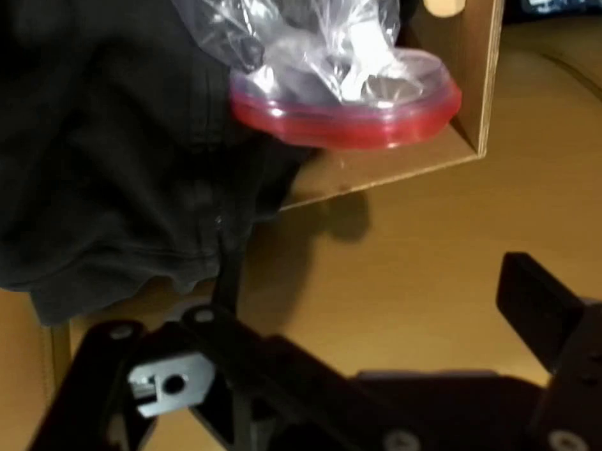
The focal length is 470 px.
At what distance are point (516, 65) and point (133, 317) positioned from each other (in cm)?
47.8

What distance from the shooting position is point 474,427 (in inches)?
3.29

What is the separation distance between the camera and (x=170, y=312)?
395mm

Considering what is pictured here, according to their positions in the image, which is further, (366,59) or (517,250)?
(517,250)

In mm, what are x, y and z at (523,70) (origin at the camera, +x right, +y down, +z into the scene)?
(244, -171, 522)

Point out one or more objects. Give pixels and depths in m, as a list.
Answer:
- cloth (68, 156): 0.300 m

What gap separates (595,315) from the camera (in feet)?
0.390

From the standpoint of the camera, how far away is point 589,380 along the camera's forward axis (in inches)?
3.46

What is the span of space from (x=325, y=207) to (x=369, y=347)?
12.7 centimetres

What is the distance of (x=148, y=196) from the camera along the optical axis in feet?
1.033

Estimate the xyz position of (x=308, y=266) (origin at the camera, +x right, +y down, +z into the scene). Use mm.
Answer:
(6, 35, 392)

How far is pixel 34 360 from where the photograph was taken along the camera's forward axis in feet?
1.275

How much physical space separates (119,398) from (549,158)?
0.453 m

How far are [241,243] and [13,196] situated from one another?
16.0 cm

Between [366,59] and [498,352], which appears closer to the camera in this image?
[366,59]

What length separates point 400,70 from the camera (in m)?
0.289

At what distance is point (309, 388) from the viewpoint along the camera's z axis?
8.4cm

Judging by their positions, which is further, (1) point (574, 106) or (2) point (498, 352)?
(1) point (574, 106)
